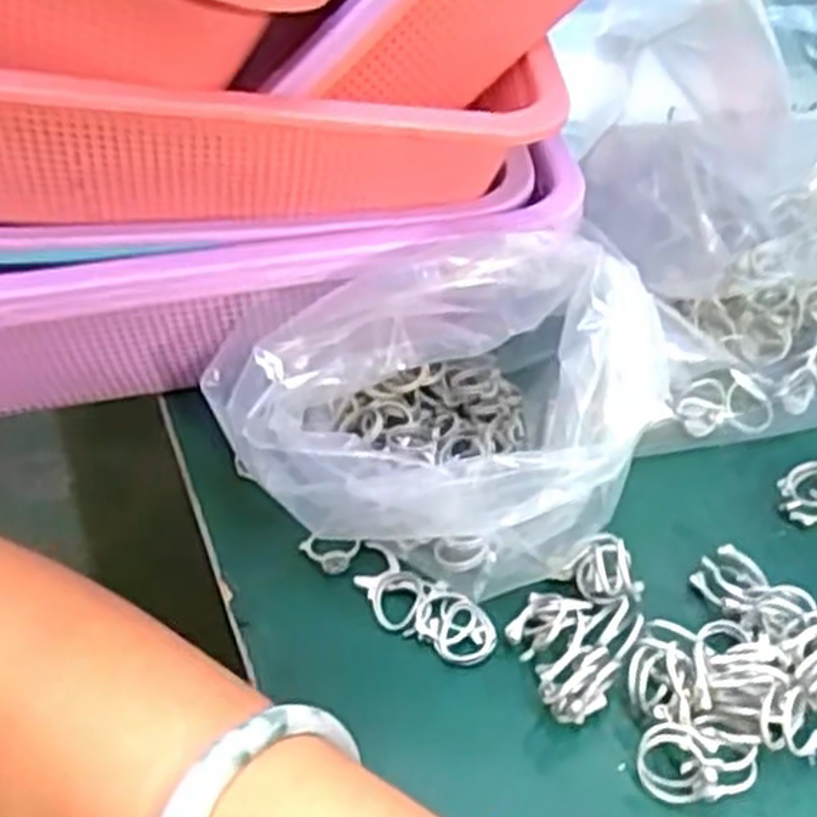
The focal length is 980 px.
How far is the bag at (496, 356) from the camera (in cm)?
36.8
